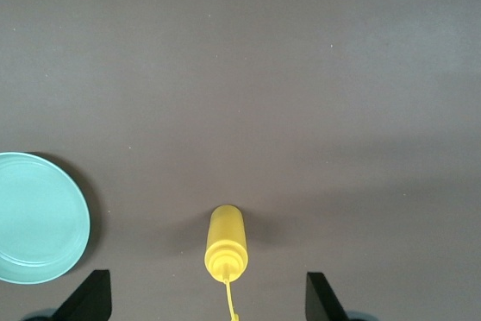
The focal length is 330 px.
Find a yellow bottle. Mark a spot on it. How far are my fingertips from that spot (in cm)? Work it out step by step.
Where the fingertips would meet: pixel (211, 279), depth ≈ 16.4 cm
Yellow bottle: pixel (226, 247), depth ≈ 36.2 cm
Ahead = object depth - fingertip depth = 36.2 - 16.4 = 19.8 cm
Right of the fingertips ≈ 0.3 cm
Down from the fingertips ≈ 3.7 cm
Straight-line distance = √(ahead² + right² + down²) = √(19.8² + 0.3² + 3.7²) = 20.1 cm
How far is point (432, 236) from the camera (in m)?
0.52
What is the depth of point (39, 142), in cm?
48.0
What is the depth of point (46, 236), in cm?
50.0
